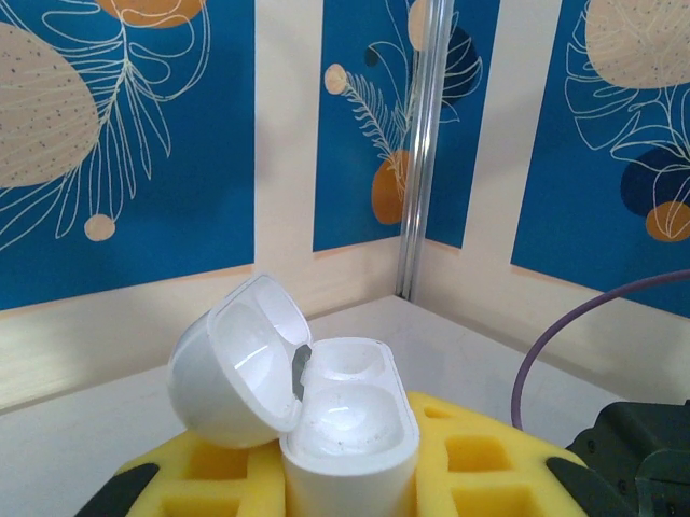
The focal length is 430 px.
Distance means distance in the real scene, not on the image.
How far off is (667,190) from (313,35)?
590mm

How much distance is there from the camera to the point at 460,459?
0.231ft

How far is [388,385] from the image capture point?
0.071 m

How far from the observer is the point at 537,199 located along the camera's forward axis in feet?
2.505

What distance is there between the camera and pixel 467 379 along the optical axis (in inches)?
25.68

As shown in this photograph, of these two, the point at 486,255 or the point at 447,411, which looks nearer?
the point at 447,411

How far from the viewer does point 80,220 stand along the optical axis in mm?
531

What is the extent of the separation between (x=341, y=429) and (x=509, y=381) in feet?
2.183

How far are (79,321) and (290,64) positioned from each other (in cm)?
48.6

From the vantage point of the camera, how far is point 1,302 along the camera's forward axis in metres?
0.497

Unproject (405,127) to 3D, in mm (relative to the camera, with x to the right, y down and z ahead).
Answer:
(126, -274, 889)

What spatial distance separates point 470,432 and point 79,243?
592 mm

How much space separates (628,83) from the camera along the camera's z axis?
63.5 cm

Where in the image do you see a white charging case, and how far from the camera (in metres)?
[346,424], 0.063 metres

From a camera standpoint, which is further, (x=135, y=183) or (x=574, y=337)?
(x=574, y=337)

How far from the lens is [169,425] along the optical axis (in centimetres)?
51.1

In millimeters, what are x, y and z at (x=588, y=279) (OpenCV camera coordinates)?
(413, 37, 717)
